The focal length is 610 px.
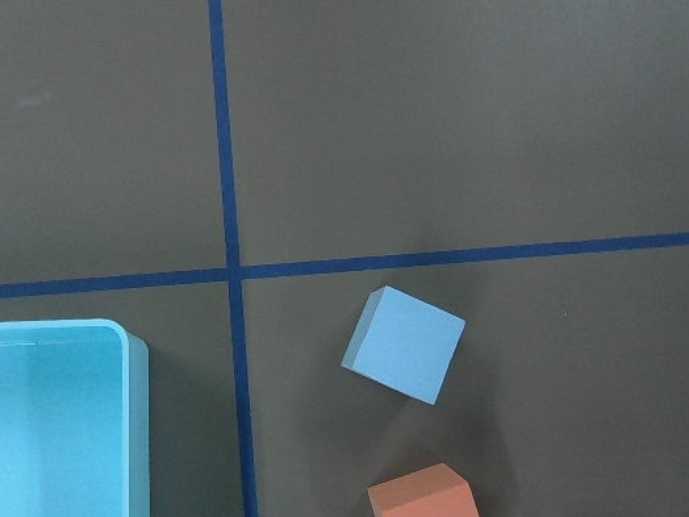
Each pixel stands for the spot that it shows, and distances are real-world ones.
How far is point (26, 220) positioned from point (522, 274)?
37.6cm

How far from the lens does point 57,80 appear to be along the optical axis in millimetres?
457

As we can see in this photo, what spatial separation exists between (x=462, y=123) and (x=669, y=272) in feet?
0.66

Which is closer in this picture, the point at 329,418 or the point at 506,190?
the point at 329,418

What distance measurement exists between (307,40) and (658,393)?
1.266 feet

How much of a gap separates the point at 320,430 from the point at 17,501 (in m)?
0.22

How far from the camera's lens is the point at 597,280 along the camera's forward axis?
1.586ft

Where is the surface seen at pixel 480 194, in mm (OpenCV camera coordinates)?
(106, -50, 482)

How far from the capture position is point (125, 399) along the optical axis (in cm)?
35.6

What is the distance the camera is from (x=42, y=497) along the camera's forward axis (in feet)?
1.36

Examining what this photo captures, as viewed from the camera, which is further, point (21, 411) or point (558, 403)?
point (558, 403)

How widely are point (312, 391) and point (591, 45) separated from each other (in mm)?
356

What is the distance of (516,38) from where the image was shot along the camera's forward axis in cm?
50.1

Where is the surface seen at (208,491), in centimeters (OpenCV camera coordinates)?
(-9.8, 16.8, 43.1)

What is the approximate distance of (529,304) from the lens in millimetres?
475

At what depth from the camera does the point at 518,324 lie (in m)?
0.47

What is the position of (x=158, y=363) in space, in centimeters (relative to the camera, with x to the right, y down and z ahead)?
(-13.6, 7.7, 43.9)

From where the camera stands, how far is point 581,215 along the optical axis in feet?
1.60

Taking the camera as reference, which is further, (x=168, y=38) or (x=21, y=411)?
(x=168, y=38)

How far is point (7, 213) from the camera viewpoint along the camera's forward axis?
44.1 cm

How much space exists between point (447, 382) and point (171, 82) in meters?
0.31
